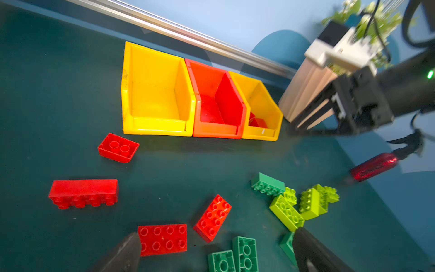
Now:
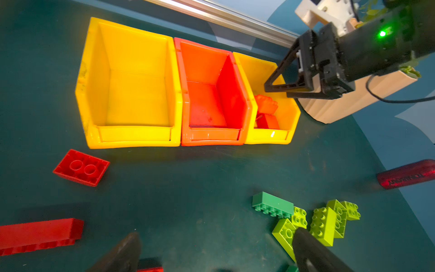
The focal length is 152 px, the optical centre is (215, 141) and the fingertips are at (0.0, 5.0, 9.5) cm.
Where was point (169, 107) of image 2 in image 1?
[179, 109]
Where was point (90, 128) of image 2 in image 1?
[127, 116]
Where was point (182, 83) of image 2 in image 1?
[194, 88]
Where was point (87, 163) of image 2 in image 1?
[122, 144]
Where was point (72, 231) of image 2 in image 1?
[116, 189]
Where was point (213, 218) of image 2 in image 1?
[221, 194]
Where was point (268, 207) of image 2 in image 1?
[264, 185]
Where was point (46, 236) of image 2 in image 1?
[98, 190]
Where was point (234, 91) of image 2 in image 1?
[231, 98]
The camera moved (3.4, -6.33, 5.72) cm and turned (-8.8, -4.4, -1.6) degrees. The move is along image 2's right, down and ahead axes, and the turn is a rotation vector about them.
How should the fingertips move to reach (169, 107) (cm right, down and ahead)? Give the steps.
Same point in image 1: (179, 109)
Lens distortion: small
With the camera's turn undone = (179, 109) rotated by (8.8, 4.4, 1.6) degrees = (191, 83)
Disparity in y = 83 − 107 = -24 px
Pixels from centre = 83 − 141 = -58 px
Depth = (focal length × move down − pixels from centre × move ahead) ÷ disparity = (152 × (-6.33) − (-58) × 5.72) ÷ (-24) = (-962.16 − (-331.76)) ÷ (-24) = -630.4 ÷ (-24) = 26.3 cm
Right of the camera ≈ -8.0 cm
Down from the camera ≈ -5.4 cm
Offset = (right, down, depth) − fingertips = (-8.0, -5.4, 26.3) − (0.0, 5.0, 9.5) = (-8.0, -10.4, 16.8) cm
Between the fingers? no
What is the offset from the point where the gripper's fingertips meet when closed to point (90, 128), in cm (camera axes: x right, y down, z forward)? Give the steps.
Same point in image 1: (127, 116)
Lens distortion: small
With the camera's turn undone = (127, 116) rotated by (8.8, 4.4, 1.6) degrees = (140, 90)
Disparity in x = 140 − 90 = 50 px
Pixels from centre = 140 − 215 = -75 px
Depth = (focal length × move right − pixels from centre × move ahead) ÷ disparity = (152 × 3.4 − (-75) × 5.72) ÷ 50 = (516.8 − (-429)) ÷ 50 = 945.8 ÷ 50 = 18.9 cm
Right of the camera = (x − centre x) × depth ÷ focal length = (90 − 215) × 18.9 ÷ 152 = -15.5 cm
Down from the camera = (y − centre y) × depth ÷ focal length = (128 − 141) × 18.9 ÷ 152 = -1.6 cm
Offset = (right, down, depth) − fingertips = (-15.5, -1.6, 18.9) − (0.0, 5.0, 9.5) = (-15.5, -6.6, 9.4) cm
Between the fingers? no
